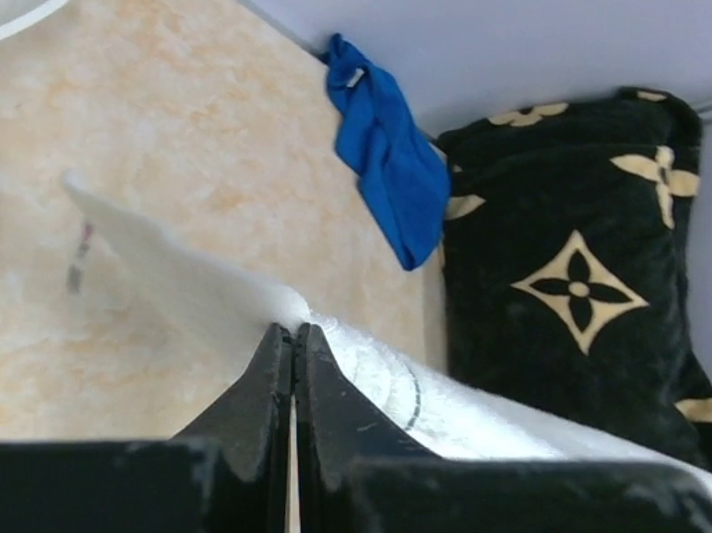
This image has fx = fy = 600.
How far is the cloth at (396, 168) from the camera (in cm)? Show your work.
True size ≈ 31.8 cm
Endpoints: (328, 50), (438, 242)
Apparent size = √((438 - 328)² + (242 - 50)²) = 221 px
Distance = focal length × true size / apparent size = 600 × 31.8 / 221 = 86.3 cm
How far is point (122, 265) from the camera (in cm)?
53.2
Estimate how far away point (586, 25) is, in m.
0.752
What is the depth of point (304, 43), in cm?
79.6
